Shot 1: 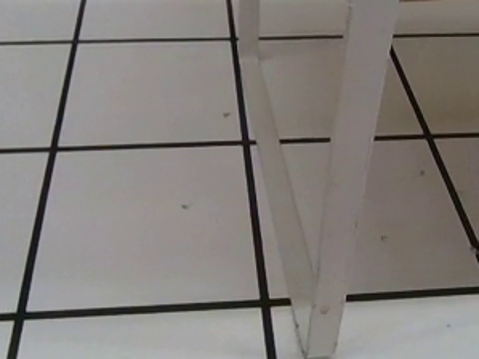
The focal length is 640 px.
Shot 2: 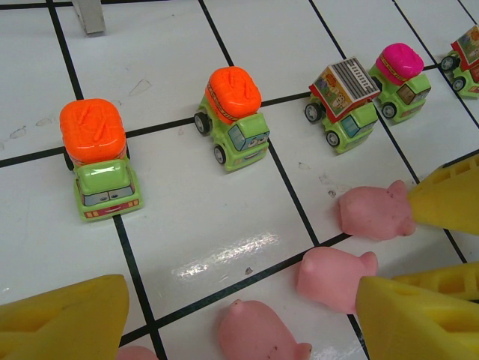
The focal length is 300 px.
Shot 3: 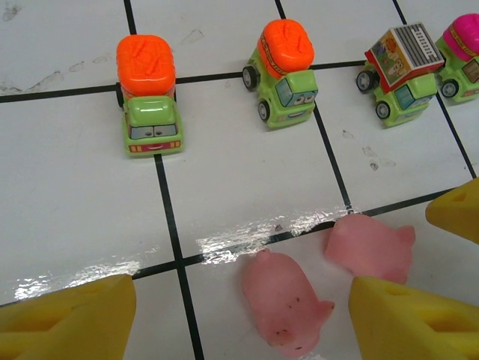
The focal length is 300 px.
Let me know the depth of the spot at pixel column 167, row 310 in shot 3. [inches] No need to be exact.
~5 inches
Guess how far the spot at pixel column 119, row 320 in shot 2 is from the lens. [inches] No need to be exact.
~4 inches
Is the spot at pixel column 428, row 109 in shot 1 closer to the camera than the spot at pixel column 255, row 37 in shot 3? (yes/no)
No
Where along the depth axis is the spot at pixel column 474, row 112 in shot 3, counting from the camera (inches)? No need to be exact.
~8 inches
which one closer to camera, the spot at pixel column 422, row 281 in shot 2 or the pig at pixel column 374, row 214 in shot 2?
The spot at pixel column 422, row 281 in shot 2
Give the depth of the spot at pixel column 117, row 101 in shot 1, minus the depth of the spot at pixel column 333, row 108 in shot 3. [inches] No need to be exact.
7 inches
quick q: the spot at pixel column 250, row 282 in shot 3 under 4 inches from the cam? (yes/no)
No
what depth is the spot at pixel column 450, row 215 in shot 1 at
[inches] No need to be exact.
~12 inches
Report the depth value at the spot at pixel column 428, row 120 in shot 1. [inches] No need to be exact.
~14 inches
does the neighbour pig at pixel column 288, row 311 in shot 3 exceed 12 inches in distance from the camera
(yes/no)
No
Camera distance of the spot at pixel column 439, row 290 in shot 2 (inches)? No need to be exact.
~5 inches
